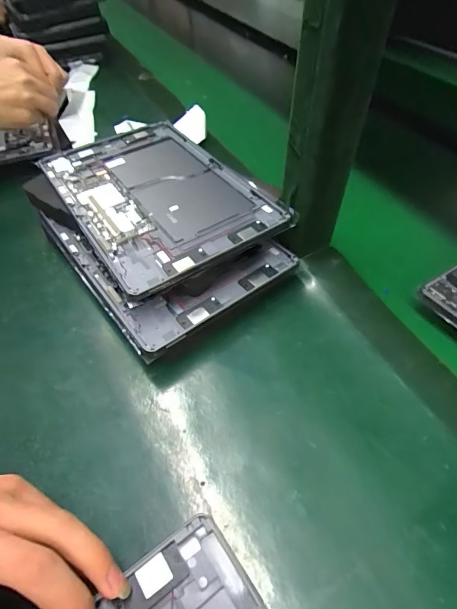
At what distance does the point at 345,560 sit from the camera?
22.7 cm

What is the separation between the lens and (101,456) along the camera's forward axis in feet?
0.889

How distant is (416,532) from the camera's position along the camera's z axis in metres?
0.233

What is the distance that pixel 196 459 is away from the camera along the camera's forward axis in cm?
26.8

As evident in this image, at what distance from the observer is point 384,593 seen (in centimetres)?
21.5

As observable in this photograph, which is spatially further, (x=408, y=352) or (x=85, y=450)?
(x=408, y=352)

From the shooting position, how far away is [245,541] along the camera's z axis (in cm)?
23.5

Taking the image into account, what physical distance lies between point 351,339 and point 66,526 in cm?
24.7

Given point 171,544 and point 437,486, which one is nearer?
point 171,544

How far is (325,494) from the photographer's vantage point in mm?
250

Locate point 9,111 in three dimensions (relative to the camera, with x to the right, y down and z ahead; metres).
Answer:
(-0.260, -0.230, 0.443)

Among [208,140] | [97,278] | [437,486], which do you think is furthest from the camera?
[208,140]

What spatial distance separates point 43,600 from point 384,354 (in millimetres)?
272

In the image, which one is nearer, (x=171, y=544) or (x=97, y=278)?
(x=171, y=544)

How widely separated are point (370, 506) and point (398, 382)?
0.097 meters

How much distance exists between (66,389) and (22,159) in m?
0.338

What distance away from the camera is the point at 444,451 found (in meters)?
0.262

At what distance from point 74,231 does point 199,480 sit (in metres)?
0.275

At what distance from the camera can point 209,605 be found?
19.6 cm

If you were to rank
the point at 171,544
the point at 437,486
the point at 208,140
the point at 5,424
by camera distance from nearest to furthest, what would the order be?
the point at 171,544
the point at 437,486
the point at 5,424
the point at 208,140

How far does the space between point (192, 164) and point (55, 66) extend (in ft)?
1.098

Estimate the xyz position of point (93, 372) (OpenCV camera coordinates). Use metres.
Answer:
(-0.114, 0.058, 0.313)

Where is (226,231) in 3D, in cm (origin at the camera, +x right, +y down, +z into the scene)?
(-0.1, -6.7, 34.3)
